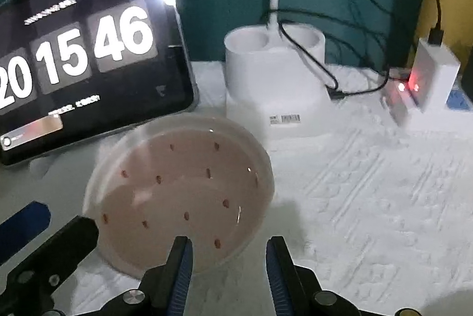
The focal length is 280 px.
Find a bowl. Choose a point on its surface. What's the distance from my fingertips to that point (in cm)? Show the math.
Where the fingertips would meet: at (231, 247), depth ≈ 12.9 cm
Bowl: at (195, 176), depth ≈ 22.4 cm
Forward = object depth - fingertip depth = 22.4 - 12.9 = 9.5 cm
Right of the fingertips ≈ -2.8 cm
Down from the fingertips ≈ -3.0 cm
Distance = √(forward² + right² + down²) = √(9.5² + (-2.8)² + (-3.0)²) = 10.3 cm
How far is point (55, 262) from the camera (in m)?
0.102
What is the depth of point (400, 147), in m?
0.227
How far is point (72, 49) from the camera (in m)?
0.225
